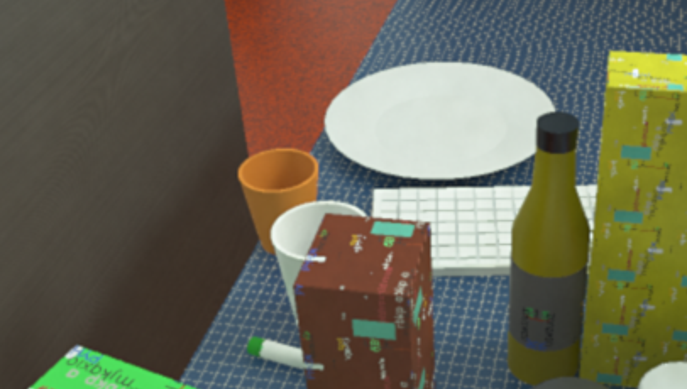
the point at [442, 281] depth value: 92.1 centimeters.
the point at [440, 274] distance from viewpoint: 92.4 centimeters.
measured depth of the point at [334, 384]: 65.6 centimeters.
